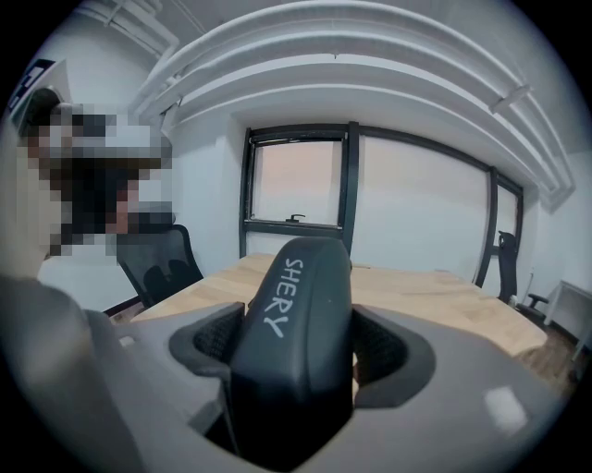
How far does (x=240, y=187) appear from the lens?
1.154 m

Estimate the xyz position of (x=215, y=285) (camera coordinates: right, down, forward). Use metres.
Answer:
(-0.320, 0.194, 0.483)

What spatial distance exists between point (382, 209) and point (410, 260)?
542 mm

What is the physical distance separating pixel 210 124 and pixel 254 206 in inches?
33.27

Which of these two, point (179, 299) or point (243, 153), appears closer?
point (179, 299)

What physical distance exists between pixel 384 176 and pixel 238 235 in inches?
53.67

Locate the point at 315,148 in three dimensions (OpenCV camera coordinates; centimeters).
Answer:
(15.2, -74.6, 107.7)

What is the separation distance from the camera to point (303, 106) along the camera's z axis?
795 millimetres

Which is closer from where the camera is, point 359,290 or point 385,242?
point 359,290

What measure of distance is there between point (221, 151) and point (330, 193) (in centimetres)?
93.0

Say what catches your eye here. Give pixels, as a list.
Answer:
- black-framed window (296, 185)

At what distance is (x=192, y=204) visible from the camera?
1.037 metres

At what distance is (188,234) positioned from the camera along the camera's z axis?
0.863 metres

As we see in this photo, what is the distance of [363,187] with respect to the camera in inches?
41.04

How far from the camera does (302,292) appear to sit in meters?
0.085

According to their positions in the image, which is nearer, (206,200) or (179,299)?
(179,299)

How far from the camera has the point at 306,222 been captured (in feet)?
3.940

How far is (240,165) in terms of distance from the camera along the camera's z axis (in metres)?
1.099
